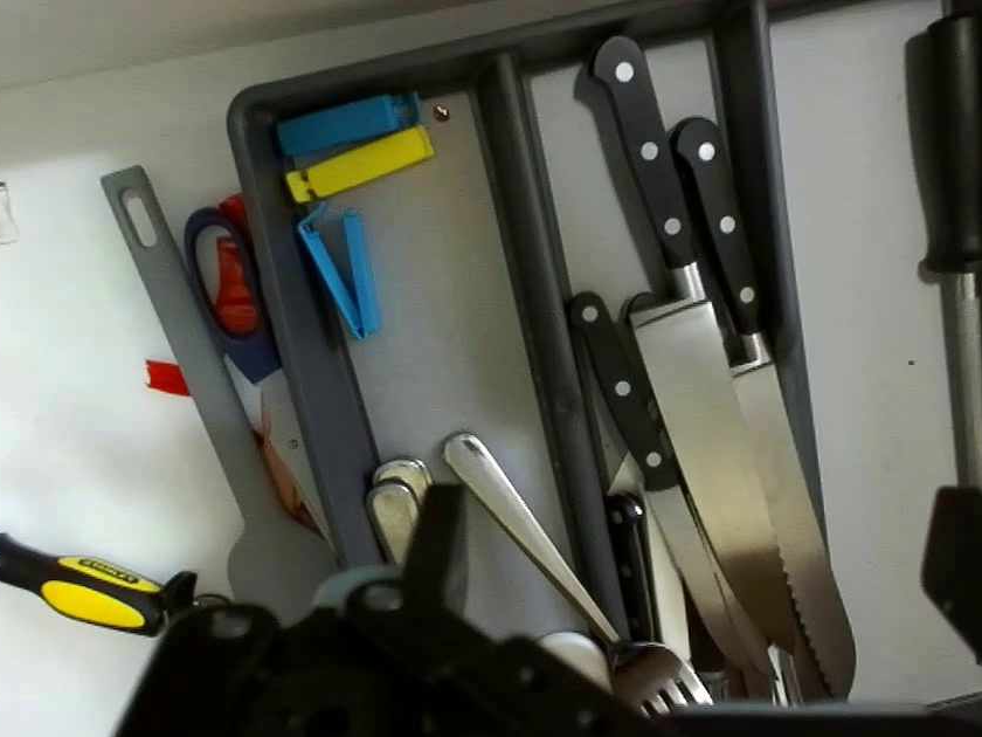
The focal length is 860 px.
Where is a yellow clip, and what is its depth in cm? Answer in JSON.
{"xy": [361, 165], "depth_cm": 37.3}
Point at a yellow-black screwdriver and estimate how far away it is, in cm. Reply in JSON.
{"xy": [94, 591], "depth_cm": 41.3}
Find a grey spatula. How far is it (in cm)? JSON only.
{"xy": [180, 341], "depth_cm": 39.2}
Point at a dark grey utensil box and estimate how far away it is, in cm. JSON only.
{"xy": [525, 235], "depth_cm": 37.8}
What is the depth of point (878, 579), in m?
0.465
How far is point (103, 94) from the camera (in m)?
0.373
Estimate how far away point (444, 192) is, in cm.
38.9
